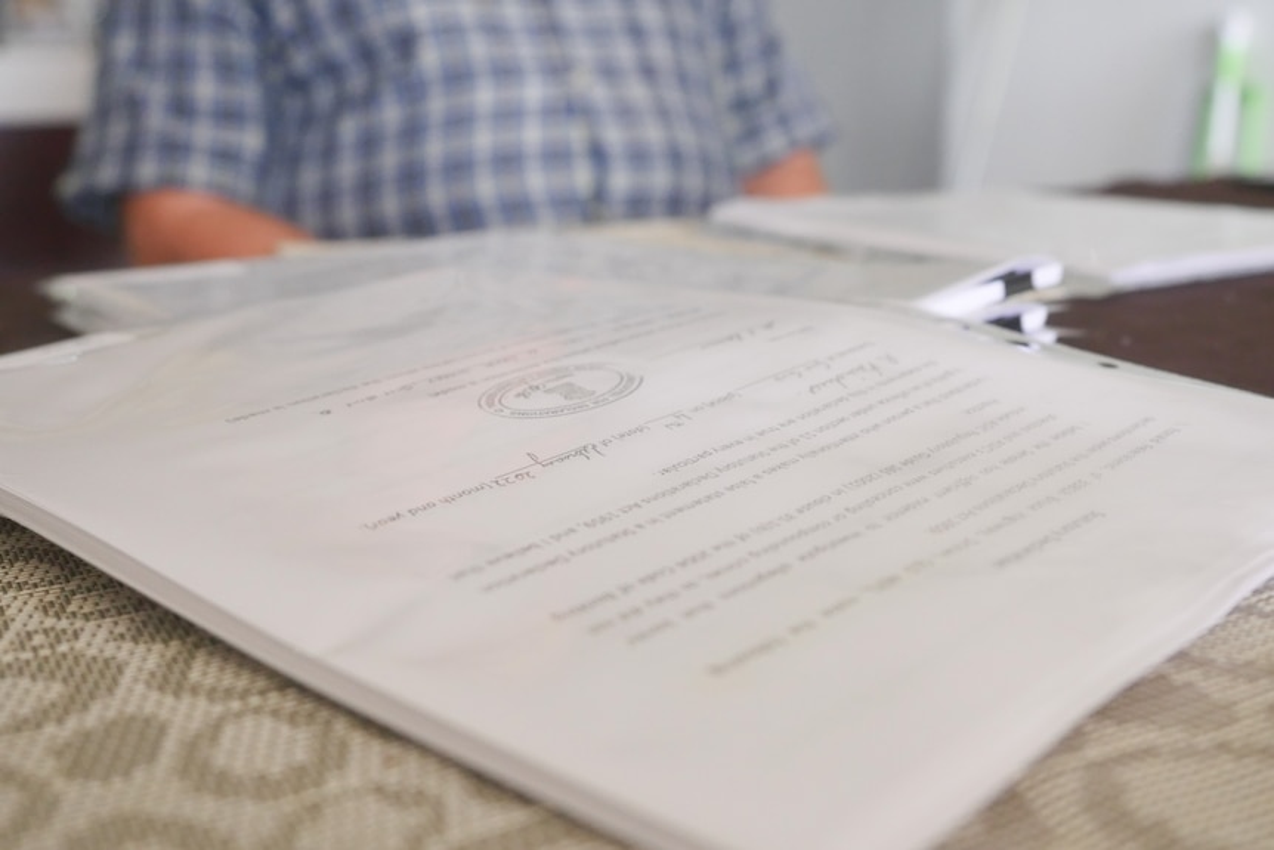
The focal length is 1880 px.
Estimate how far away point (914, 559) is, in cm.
38.3
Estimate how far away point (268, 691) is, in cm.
37.6
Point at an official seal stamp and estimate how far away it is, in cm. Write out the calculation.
Position in the image: (559, 391)
Edge pixels: (479, 404), (640, 379)
Apparent span = √((640 - 479)² + (404 - 379)²) = 163 px
Real span ≈ 3.8 cm
Distance from the camera = focal length × real span / apparent span = 1880 × 3.8 / 163 = 43.8 cm
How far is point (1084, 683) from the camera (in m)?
0.36
